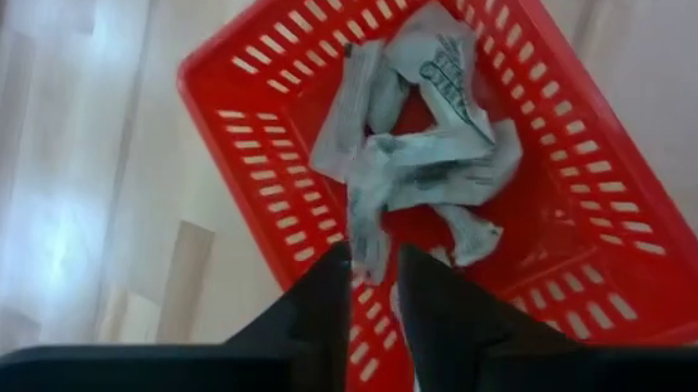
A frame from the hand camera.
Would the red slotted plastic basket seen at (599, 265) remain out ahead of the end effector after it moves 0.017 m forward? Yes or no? Yes.
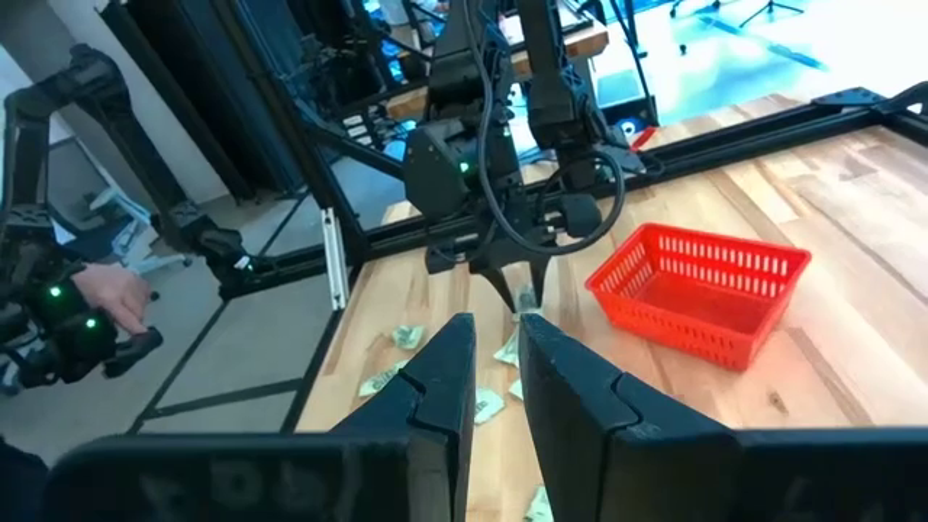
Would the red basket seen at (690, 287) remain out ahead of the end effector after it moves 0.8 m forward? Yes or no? No.
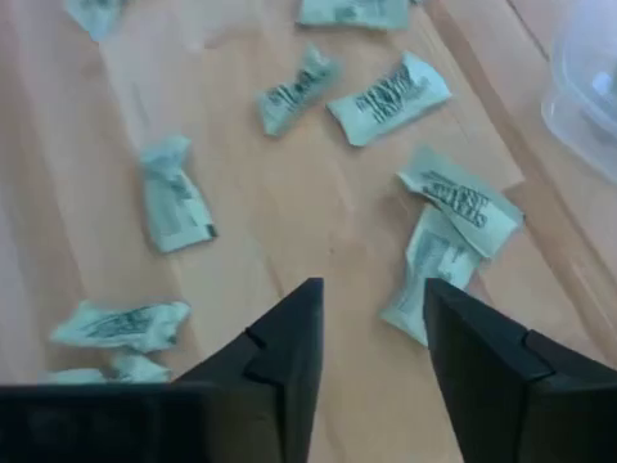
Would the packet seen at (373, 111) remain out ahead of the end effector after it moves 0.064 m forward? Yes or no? Yes.
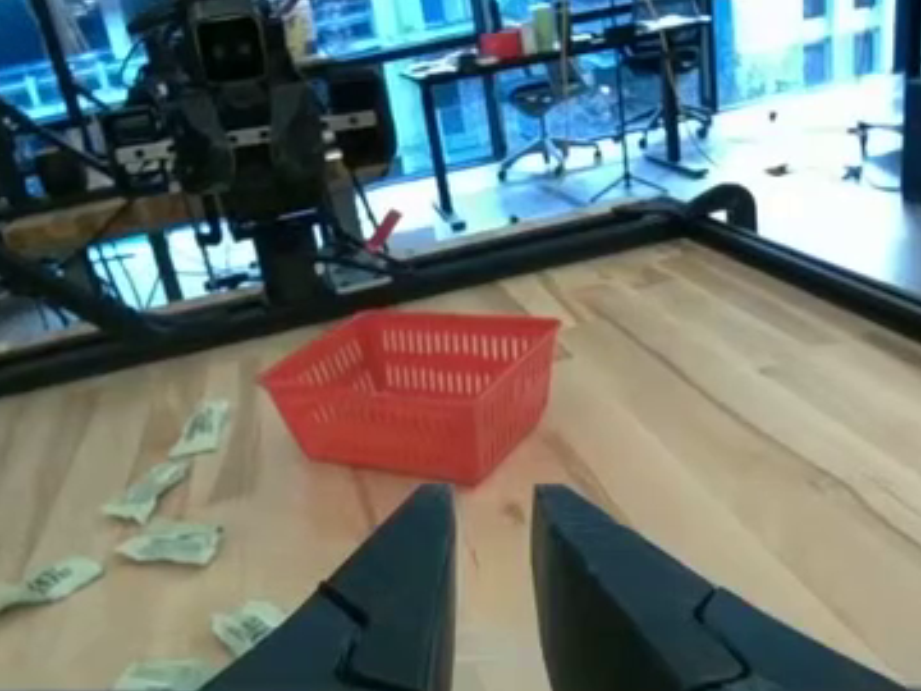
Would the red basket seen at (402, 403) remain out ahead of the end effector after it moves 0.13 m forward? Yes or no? Yes.
